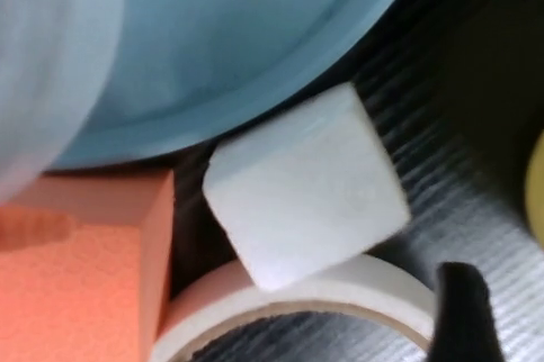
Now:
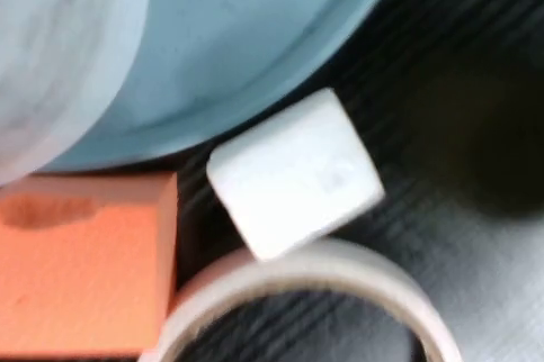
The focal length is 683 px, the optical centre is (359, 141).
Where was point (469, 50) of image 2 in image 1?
[522, 41]
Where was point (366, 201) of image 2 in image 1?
[390, 231]
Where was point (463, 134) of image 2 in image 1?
[507, 139]
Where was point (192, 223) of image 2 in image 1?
[189, 227]
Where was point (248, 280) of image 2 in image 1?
[248, 305]
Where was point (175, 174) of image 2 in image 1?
[171, 174]
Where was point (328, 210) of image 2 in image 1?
[344, 239]
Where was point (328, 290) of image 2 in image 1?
on the gripper
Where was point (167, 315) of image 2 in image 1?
[156, 337]
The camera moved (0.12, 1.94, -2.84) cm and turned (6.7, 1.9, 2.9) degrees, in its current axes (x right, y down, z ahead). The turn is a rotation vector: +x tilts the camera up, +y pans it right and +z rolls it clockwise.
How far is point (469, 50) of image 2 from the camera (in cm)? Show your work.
Match in image 1: (522, 41)
Lens distortion: small
Without the rotation = (522, 41) rotated by (-6.7, -1.9, -2.9) degrees = (493, 115)
Disparity in y = 115 − 50 = 65 px
Pixels from centre = 115 − 141 = -26 px
Depth = (focal length × move down − pixels from centre × move ahead) ÷ disparity = (683 × 1.94 − (-26) × (-2.84)) ÷ 65 = (1325.02 − 73.84) ÷ 65 = 1251.18 ÷ 65 = 19.2 cm
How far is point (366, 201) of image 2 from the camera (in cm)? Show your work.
Match in image 1: (390, 231)
Lens distortion: small
Without the rotation = (390, 231) rotated by (-6.7, -1.9, -2.9) degrees = (374, 313)
Disparity in y = 313 − 201 = 112 px
Pixels from centre = 313 − 141 = 172 px
Depth = (focal length × move down − pixels from centre × move ahead) ÷ disparity = (683 × 1.94 − 172 × (-2.84)) ÷ 112 = (1325.02 − (-488.48)) ÷ 112 = 1813.5 ÷ 112 = 16.2 cm
